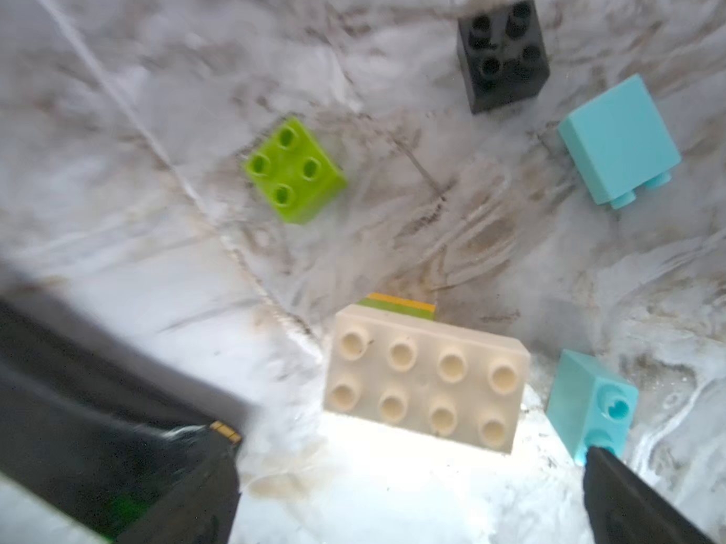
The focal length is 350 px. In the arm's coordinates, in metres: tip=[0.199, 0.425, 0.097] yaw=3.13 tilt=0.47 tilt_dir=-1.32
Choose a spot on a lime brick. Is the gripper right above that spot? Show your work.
Lime brick: at (295, 169)
Where the gripper would land: (422, 435)
Gap right in the image: about -0.060 m
Gap up in the image: about 0.088 m
Image right, in the arm's axes = (cos(yaw), sin(yaw)) = (cos(3.13), sin(3.13)) = (-1.000, 0.012)
Image up, in the arm's axes = (-sin(yaw), cos(yaw)) = (-0.012, -1.000)
Move = gap right * image right + gap up * image up = -0.060 * (-1.000, 0.012) + 0.088 * (-0.012, -1.000) = (0.059, -0.089) m
Target = tip + move = (0.199, 0.425) + (0.059, -0.089) = (0.258, 0.336) m
Distance to move = sqrt(0.059^2 + (-0.089)^2) = 0.107 m
Lined up (within 0.02 m)? 0.107 >= 0.02, so no
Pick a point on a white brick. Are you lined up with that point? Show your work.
White brick: at (423, 383)
Where the gripper would land: (422, 435)
Gap right in the image: about 0.000 m
Gap up in the image: about 0.015 m
Image right, in the arm's axes = (cos(yaw), sin(yaw)) = (cos(3.13), sin(3.13)) = (-1.000, 0.012)
Image up, in the arm's axes = (-sin(yaw), cos(yaw)) = (-0.012, -1.000)
Move = gap right * image right + gap up * image up = 0.000 * (-1.000, 0.012) + 0.015 * (-0.012, -1.000) = (0.000, -0.015) m
Target = tip + move = (0.199, 0.425) + (0.000, -0.015) = (0.199, 0.410) m
Distance to move = sqrt(0.000^2 + (-0.015)^2) = 0.015 m
Lined up (within 0.02 m)? 0.015 < 0.02, so yes
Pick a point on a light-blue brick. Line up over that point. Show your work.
Light-blue brick: at (590, 404)
Where the gripper would land: (422, 435)
Gap right in the image: about 0.059 m
Gap up in the image: about 0.004 m
Image right, in the arm's axes = (cos(yaw), sin(yaw)) = (cos(3.13), sin(3.13)) = (-1.000, 0.012)
Image up, in the arm's axes = (-sin(yaw), cos(yaw)) = (-0.012, -1.000)
Move = gap right * image right + gap up * image up = 0.059 * (-1.000, 0.012) + 0.004 * (-0.012, -1.000) = (-0.059, -0.003) m
Target = tip + move = (0.199, 0.425) + (-0.059, -0.003) = (0.140, 0.422) m
Distance to move = sqrt((-0.059)^2 + (-0.003)^2) = 0.059 m
Lined up before the move (within 0.02 m)? 0.059 >= 0.02, so no
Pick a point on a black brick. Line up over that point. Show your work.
Black brick: at (502, 54)
Where the gripper would land: (422, 435)
Gap right in the image: about 0.027 m
Gap up in the image: about 0.130 m
Image right, in the arm's axes = (cos(yaw), sin(yaw)) = (cos(3.13), sin(3.13)) = (-1.000, 0.012)
Image up, in the arm's axes = (-sin(yaw), cos(yaw)) = (-0.012, -1.000)
Move = gap right * image right + gap up * image up = 0.027 * (-1.000, 0.012) + 0.130 * (-0.012, -1.000) = (-0.029, -0.130) m
Target = tip + move = (0.199, 0.425) + (-0.029, -0.130) = (0.170, 0.295) m
Distance to move = sqrt((-0.029)^2 + (-0.130)^2) = 0.133 m
Lined up before the move (within 0.02 m)? 0.133 >= 0.02, so no
